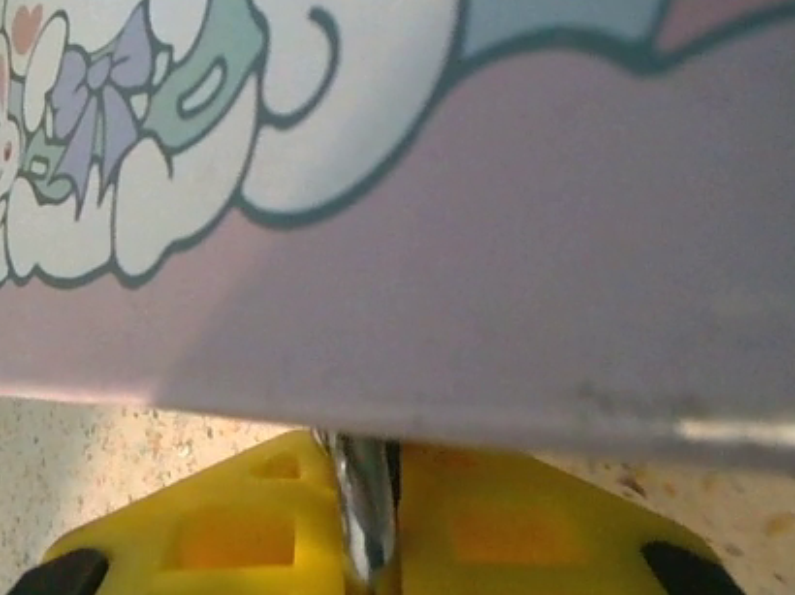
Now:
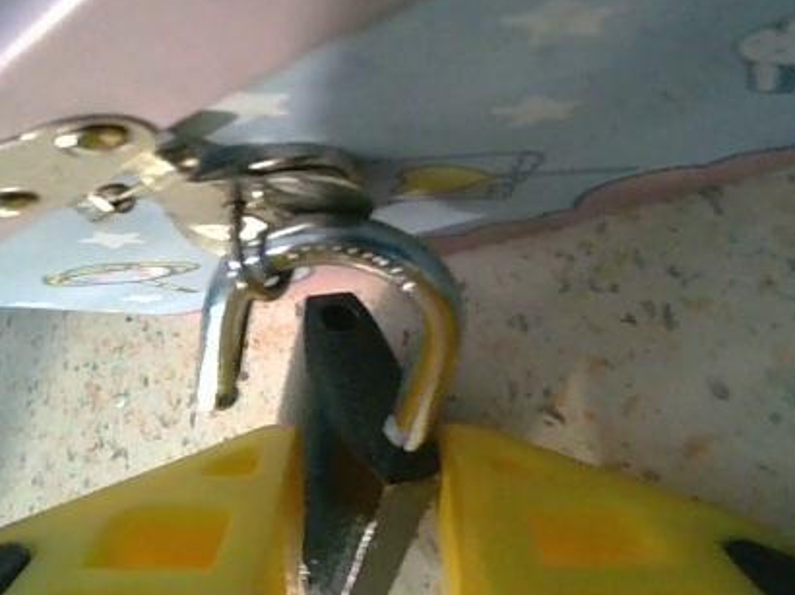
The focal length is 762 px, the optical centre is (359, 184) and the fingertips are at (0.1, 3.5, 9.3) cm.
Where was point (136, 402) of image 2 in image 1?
[200, 451]
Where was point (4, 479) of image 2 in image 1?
[61, 521]
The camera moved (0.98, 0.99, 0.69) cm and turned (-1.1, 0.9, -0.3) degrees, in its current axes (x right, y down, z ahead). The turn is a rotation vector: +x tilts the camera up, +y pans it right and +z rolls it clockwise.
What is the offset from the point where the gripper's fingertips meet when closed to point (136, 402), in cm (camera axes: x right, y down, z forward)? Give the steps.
In image 1: (200, 451)
Lens distortion: small
Corrected for the turn = (200, 451) rotated by (1.1, -0.9, 0.3) degrees = (187, 435)
Shift in x = 187 - 136 = 51 px
Pixels from centre = 187 - 359 = -172 px
Depth = (focal length * move right - pixels from centre * move ahead) / shift = (762 * 0.98 - (-172) * 0.69) / 51 = (746.76 - (-118.68)) / 51 = 865.44 / 51 = 17.0 cm
Right of the camera = (x - centre x) * depth / focal length = (136 - 359) * 17.0 / 762 = -5.0 cm
Down from the camera = (y - centre y) * depth / focal length = (402 - 184) * 17.0 / 762 = 4.9 cm
From the fingertips = (right, down, depth) - fingertips = (-5.0, 4.9, 17.0) - (0.1, 3.5, 9.3) = (-5.1, 1.4, 7.7) cm
Is that point where the fingertips would close? no
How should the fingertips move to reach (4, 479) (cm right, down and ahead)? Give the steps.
In image 1: (61, 521)
Lens distortion: small
Corrected for the turn = (61, 521) rotated by (1.1, -0.9, 0.3) degrees = (48, 504)
Shift in x = 48 - 4 = 44 px
Pixels from centre = 48 - 359 = -311 px
Depth = (focal length * move right - pixels from centre * move ahead) / shift = (762 * 0.98 - (-311) * 0.69) / 44 = (746.76 - (-214.59)) / 44 = 961.35 / 44 = 21.8 cm
Right of the camera ~ -10.3 cm
Down from the camera ~ 8.6 cm
From the fingertips = (right, down, depth) - fingertips = (-10.3, 8.6, 21.8) - (0.1, 3.5, 9.3) = (-10.4, 5.1, 12.5) cm
Is that point where the fingertips would close? no
